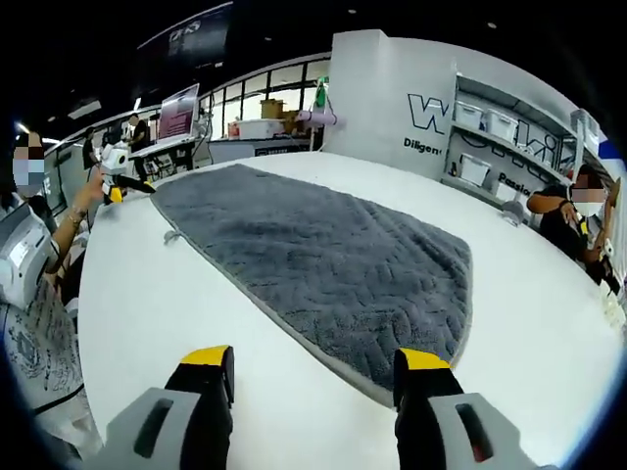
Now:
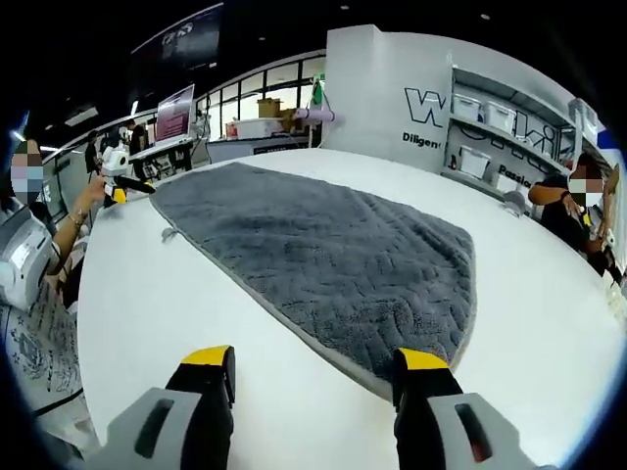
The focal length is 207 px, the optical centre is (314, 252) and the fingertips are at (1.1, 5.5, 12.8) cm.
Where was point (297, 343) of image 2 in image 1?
[298, 349]
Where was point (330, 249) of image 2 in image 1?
[332, 258]
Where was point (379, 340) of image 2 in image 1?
[378, 349]
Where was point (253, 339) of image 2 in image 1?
[253, 342]
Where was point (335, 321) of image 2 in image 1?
[336, 330]
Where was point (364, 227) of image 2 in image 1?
[365, 236]
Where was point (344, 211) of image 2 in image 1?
[345, 219]
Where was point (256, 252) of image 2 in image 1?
[259, 259]
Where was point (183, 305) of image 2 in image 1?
[185, 308]
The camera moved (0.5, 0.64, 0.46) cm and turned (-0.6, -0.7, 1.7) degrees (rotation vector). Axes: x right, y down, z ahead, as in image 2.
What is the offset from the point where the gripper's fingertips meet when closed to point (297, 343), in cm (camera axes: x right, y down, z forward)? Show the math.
Match in image 1: (298, 349)
Lens distortion: small
Corrected for the turn = (298, 349) rotated by (0.6, 0.7, -1.7) degrees = (303, 347)
Disparity in x = 303 − 297 = 6 px, too small to triangulate
Estimated depth ≈ 13.7 cm
Right of the camera ≈ -1.2 cm
Down from the camera ≈ 6.5 cm
From the fingertips = (right, down, depth) − fingertips = (-1.2, 6.5, 13.7) − (1.1, 5.5, 12.8) = (-2.3, 1.0, 0.9) cm
Between the fingers? maybe
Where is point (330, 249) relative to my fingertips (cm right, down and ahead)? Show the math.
Match in image 1: (332, 258)
Lens distortion: small
Corrected for the turn = (332, 258) rotated by (0.6, 0.7, -1.7) degrees = (335, 255)
Disparity in y = 255 − 249 = 6 px, too small to triangulate
Estimated depth ≈ 22.0 cm
Right of the camera = (x − centre x) × depth ÷ focal length = (330 − 314) × 22.0 ÷ 207 = 1.7 cm
Down from the camera = (y − centre y) × depth ÷ focal length = (249 − 252) × 22.0 ÷ 207 = -0.3 cm
From the fingertips = (right, down, depth) − fingertips = (1.7, -0.3, 22.0) − (1.1, 5.5, 12.8) = (0.6, -5.8, 9.2) cm
Between the fingers? no
